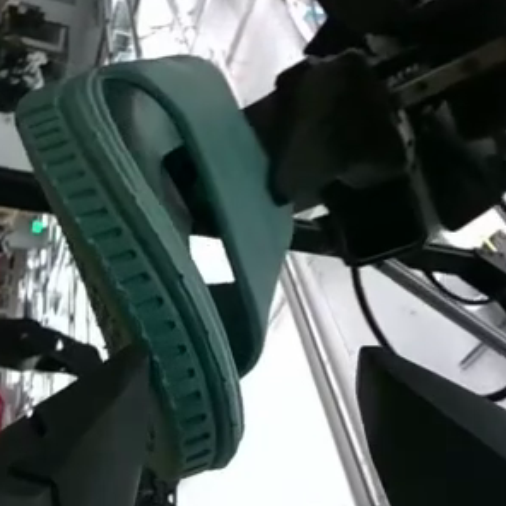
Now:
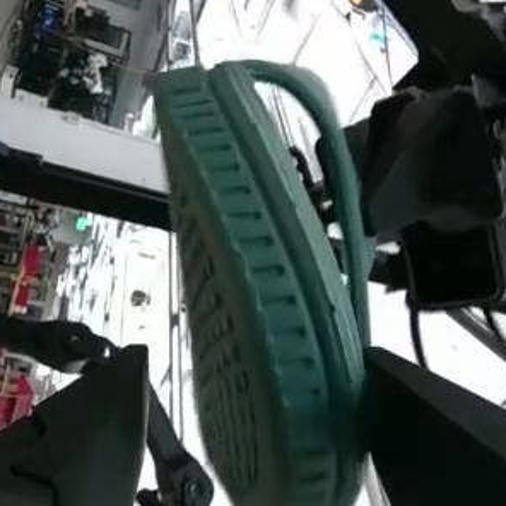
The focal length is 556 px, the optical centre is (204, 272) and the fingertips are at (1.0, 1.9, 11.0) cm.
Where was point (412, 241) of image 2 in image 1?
[336, 201]
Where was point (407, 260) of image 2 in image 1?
[336, 220]
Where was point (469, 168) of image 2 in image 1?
[370, 124]
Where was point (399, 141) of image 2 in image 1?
[297, 109]
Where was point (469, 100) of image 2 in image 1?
[359, 60]
